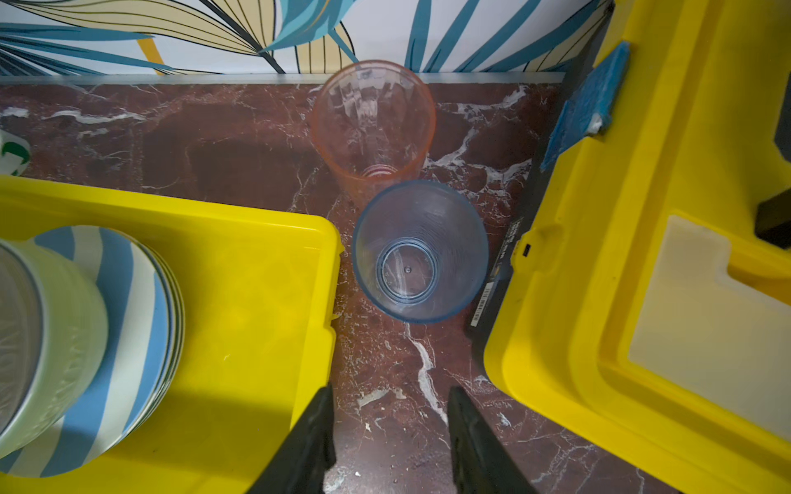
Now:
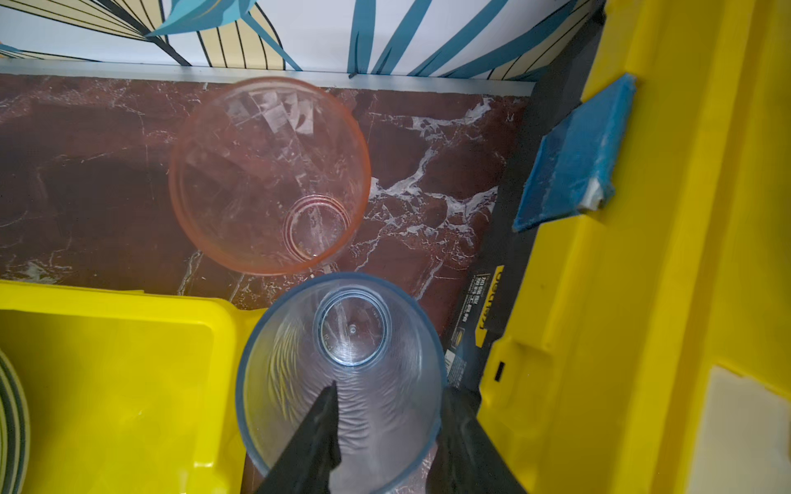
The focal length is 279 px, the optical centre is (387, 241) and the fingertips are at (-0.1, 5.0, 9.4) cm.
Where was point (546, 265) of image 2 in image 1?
[560, 176]
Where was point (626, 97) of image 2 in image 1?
[622, 56]
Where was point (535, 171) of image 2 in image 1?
[558, 125]
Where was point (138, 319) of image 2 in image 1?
[263, 224]
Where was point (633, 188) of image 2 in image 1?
[623, 116]
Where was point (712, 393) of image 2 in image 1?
[670, 230]
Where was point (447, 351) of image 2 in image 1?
[487, 284]
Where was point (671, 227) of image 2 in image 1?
[641, 129]
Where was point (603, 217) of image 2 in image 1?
[603, 139]
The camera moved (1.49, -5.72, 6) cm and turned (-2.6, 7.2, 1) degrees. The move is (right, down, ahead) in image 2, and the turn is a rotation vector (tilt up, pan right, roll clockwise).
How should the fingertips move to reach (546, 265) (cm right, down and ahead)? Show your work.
Same point in image 1: (560, 176)
Lens distortion: small
Without the rotation = (560, 176) rotated by (2.6, -7.2, -1) degrees = (515, 165)
Disparity in y = 165 − 265 = -100 px
Pixels from centre = 165 − 241 = -76 px
Depth = (focal length × move down − pixels from centre × move ahead) / disparity = (279 × (-5.72) − (-76) × 6) / (-100) = (-1595.88 − (-456)) / (-100) = -1139.88 / (-100) = 11.4 cm
Right of the camera = (x − centre x) × depth / focal length = (546 − 387) × 11.4 / 279 = 6.5 cm
Down from the camera = (y − centre y) × depth / focal length = (265 − 241) × 11.4 / 279 = 1.0 cm
From the fingertips = (right, down, depth) − fingertips = (6.5, 1.0, 11.4) − (-0.1, 5.0, 9.4) = (6.6, -4.0, 2.0) cm
If I closed now, would that point be between the fingertips? no
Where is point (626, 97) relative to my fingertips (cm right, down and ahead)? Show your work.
Same point in image 1: (622, 56)
Lens distortion: small
Without the rotation = (622, 56) rotated by (2.6, -7.2, -1) degrees = (570, 52)
Disparity in x = 570 − 626 = -56 px
Pixels from centre = 570 − 387 = 183 px
Depth = (focal length × move right − pixels from centre × move ahead) / disparity = (279 × 1.49 − 183 × 6) / (-56) = (415.71 − 1098) / (-56) = -682.29 / (-56) = 12.2 cm
Right of the camera ≈ 10.5 cm
Down from the camera ≈ -5.9 cm
From the fingertips = (right, down, depth) − fingertips = (10.5, -5.9, 12.2) − (-0.1, 5.0, 9.4) = (10.6, -10.9, 2.8) cm
If I closed now, would that point be between the fingertips? no
